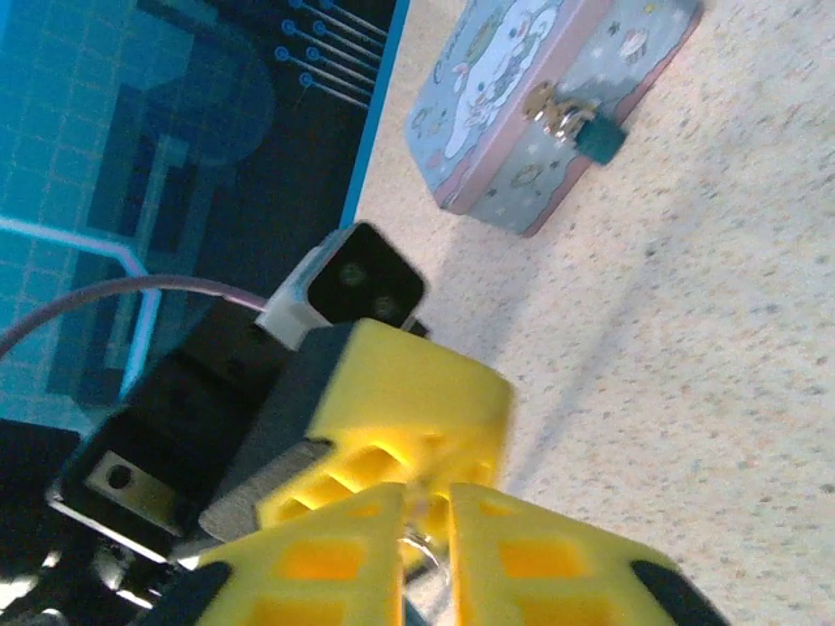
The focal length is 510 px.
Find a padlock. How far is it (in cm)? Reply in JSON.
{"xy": [565, 114], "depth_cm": 29.6}
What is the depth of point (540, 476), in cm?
31.1
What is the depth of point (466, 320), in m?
0.413
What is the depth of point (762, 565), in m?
0.203
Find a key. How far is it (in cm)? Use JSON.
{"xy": [420, 537], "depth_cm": 11.6}
